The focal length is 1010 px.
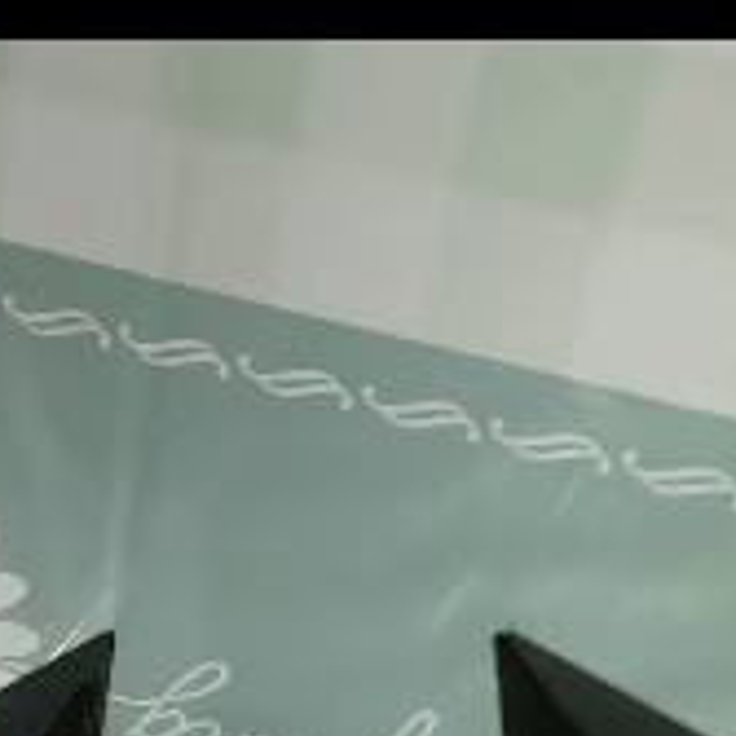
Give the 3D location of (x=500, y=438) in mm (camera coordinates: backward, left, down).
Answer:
(-275, -36, 19)

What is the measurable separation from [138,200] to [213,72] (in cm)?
3.9

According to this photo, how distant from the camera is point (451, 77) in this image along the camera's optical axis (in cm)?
25.4

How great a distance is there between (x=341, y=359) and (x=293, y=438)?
0.027m

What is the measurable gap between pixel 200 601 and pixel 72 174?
0.425 feet

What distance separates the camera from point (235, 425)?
11.26 inches

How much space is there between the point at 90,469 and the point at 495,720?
142 mm

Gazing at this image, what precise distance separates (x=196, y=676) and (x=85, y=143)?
16.2cm

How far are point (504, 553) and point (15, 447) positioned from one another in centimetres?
14.8

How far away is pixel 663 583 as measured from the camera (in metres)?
0.278

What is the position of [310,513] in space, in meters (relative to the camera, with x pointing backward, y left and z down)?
(-0.289, 0.016, 0.042)

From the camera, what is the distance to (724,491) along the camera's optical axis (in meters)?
0.269

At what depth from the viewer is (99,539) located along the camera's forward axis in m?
0.300

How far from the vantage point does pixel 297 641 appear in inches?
11.76

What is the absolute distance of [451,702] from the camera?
11.63 inches

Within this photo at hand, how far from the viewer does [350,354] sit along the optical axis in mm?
276

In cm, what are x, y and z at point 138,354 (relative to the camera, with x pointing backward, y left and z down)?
(-28.5, 6.5, -0.4)

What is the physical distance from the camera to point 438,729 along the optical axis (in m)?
0.298
